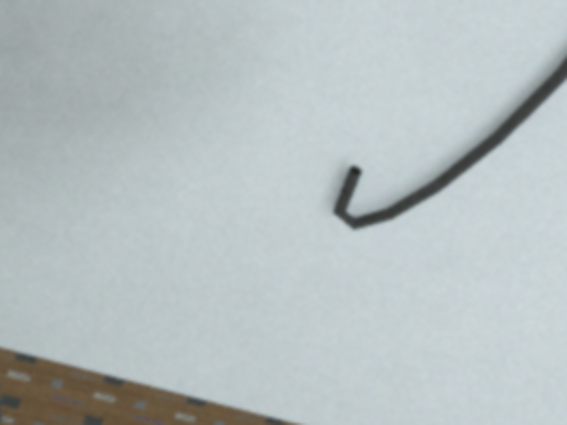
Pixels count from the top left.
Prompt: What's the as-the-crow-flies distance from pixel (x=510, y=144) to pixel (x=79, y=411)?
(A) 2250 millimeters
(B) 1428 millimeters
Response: (B) 1428 millimeters

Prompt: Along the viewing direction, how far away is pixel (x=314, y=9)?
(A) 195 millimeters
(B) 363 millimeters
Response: (A) 195 millimeters

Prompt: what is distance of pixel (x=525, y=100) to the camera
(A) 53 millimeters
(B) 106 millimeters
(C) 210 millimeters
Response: (C) 210 millimeters

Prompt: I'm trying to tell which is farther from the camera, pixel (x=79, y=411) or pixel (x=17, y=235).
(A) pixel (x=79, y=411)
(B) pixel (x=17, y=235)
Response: (A) pixel (x=79, y=411)

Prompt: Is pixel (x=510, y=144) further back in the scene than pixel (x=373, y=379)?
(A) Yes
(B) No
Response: (B) No

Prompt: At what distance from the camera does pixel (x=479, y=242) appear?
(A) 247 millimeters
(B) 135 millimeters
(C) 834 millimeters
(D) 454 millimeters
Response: (A) 247 millimeters

